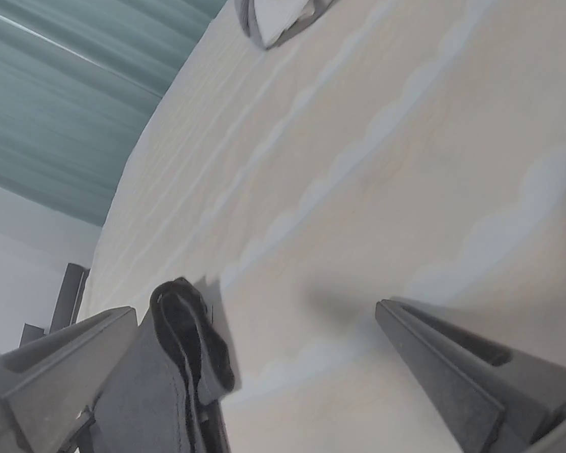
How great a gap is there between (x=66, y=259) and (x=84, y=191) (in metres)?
0.660

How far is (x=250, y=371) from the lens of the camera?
143mm

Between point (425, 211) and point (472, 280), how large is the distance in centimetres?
3.2

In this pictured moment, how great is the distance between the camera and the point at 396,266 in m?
0.104

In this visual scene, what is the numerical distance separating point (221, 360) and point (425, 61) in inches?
8.01

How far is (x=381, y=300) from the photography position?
0.331ft

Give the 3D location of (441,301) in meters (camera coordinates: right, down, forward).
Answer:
(0.056, 0.028, 0.087)

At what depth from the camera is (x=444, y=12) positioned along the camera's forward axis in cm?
10.4

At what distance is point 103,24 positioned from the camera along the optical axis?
954 mm

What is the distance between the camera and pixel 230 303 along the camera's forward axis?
6.97 inches

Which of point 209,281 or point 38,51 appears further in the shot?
point 38,51

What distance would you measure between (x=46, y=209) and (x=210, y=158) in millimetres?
2675

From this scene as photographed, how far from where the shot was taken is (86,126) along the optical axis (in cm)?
142.8

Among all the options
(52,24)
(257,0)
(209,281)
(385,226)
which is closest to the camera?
(385,226)

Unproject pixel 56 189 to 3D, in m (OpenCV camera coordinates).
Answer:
(-1.995, -0.245, 1.801)

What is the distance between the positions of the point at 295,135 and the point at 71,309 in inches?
100.45

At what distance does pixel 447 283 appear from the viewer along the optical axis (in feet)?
0.286

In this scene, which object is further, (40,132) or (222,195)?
(40,132)

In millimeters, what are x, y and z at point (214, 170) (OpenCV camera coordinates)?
(-73, -59, 269)

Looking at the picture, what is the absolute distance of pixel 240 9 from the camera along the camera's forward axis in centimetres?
28.4

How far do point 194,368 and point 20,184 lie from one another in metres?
2.754

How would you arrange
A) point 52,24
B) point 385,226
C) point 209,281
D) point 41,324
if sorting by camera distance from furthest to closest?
1. point 41,324
2. point 52,24
3. point 209,281
4. point 385,226

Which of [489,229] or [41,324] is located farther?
[41,324]
